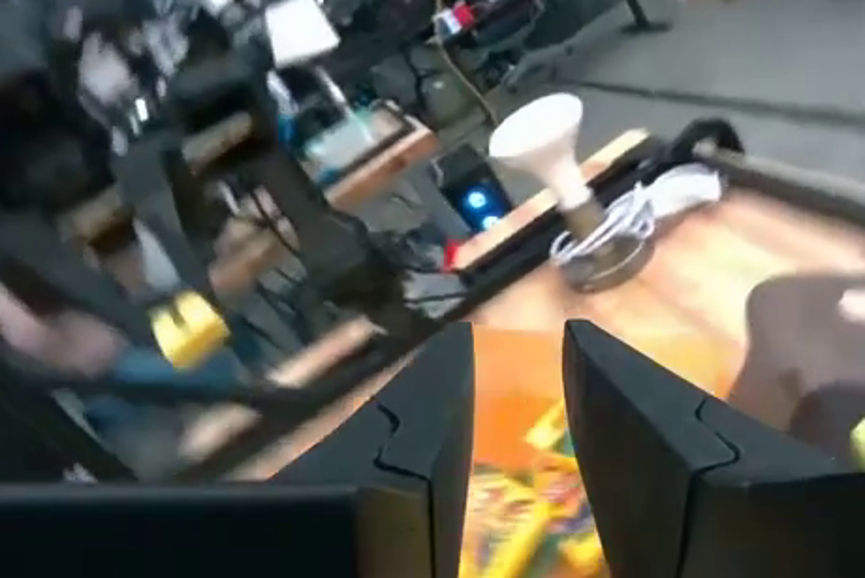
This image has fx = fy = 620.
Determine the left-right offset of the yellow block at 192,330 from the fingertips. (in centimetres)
11.9cm to the left
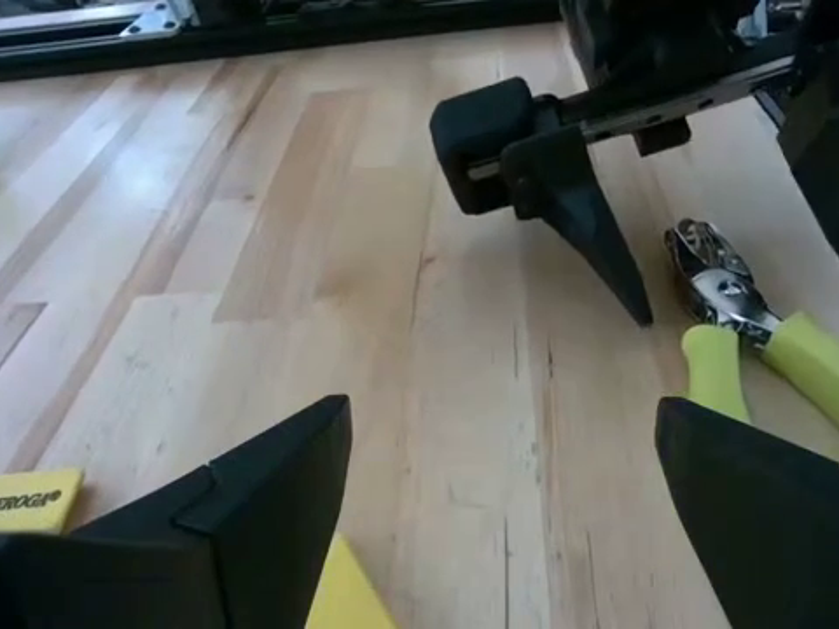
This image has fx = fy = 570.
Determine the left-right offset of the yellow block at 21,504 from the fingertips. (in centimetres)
14.5cm to the left
